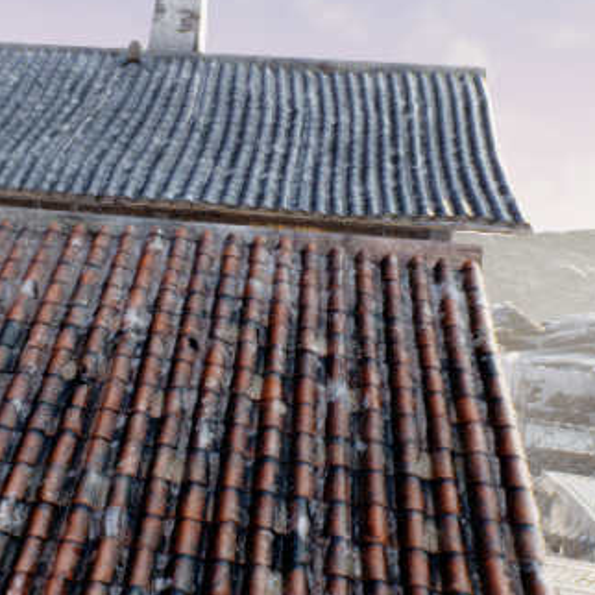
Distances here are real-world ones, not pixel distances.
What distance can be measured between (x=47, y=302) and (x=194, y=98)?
622 centimetres

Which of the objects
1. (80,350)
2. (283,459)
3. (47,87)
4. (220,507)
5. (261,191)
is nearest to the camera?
(220,507)

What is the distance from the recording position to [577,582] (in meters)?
14.2

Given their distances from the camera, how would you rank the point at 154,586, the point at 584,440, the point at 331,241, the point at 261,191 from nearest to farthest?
the point at 154,586 → the point at 331,241 → the point at 261,191 → the point at 584,440

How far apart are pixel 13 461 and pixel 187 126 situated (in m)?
6.68

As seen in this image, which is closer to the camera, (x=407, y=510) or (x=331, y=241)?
(x=407, y=510)

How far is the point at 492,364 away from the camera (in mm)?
4379

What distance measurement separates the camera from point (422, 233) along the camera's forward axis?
27.5 ft

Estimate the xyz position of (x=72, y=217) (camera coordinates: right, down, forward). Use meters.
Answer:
(-1.94, -0.70, 4.85)

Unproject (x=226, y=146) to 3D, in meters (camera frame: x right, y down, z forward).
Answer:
(-1.10, -2.32, 8.78)

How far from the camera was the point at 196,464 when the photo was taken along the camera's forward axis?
369 centimetres

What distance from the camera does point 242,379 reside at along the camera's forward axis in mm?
4067

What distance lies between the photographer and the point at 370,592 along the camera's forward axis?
134 inches

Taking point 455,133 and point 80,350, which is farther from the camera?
point 455,133

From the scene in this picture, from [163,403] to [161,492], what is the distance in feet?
1.92

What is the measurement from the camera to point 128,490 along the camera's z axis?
3571 mm

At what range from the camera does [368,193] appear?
27.3 ft

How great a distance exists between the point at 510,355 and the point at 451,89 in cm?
3831

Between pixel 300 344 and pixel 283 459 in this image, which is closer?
pixel 283 459

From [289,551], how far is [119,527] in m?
0.98

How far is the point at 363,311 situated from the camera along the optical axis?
4560 mm

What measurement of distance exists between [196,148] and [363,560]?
675 centimetres

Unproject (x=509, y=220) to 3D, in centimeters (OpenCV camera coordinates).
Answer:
(269, -104, 803)
